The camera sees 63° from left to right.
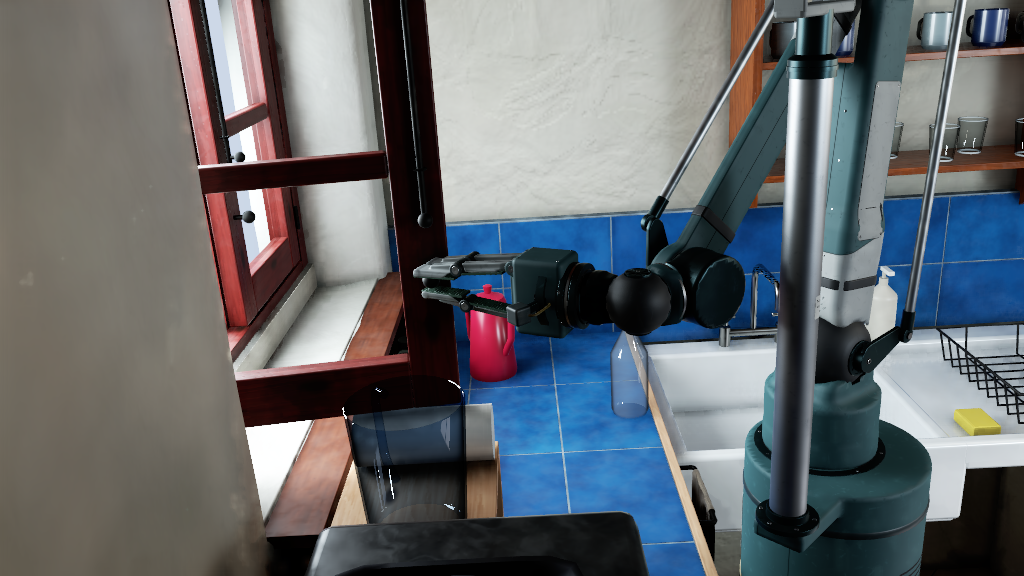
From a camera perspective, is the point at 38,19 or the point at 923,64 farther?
the point at 923,64

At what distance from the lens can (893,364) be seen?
2317mm

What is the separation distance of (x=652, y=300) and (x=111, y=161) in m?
0.63

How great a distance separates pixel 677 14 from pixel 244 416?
1548 millimetres

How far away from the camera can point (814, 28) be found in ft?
3.24

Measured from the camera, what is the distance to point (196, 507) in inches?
37.60

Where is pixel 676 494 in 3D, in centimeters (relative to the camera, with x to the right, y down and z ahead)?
(32.5, 40.8, 166.3)

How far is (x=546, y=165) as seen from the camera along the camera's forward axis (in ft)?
7.65

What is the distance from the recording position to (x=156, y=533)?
2.790ft

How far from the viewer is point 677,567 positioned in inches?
57.29

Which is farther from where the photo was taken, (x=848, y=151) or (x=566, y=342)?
(x=566, y=342)

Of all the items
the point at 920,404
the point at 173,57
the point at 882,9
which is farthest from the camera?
the point at 920,404

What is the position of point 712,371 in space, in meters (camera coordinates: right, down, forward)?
(0.571, 0.238, 2.395)

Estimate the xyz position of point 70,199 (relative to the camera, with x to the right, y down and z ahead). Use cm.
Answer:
(-37.8, -7.6, 71.9)

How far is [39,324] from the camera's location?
663 millimetres

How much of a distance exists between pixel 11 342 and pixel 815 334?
0.92 metres

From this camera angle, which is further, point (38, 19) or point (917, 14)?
point (917, 14)

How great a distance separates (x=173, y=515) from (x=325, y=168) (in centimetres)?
51.8

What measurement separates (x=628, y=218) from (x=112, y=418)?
1749mm

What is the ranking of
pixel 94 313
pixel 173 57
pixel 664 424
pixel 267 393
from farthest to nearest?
1. pixel 664 424
2. pixel 267 393
3. pixel 173 57
4. pixel 94 313

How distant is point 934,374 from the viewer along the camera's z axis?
2.25m

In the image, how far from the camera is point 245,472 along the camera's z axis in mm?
1117

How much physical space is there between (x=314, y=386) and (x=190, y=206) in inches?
15.96
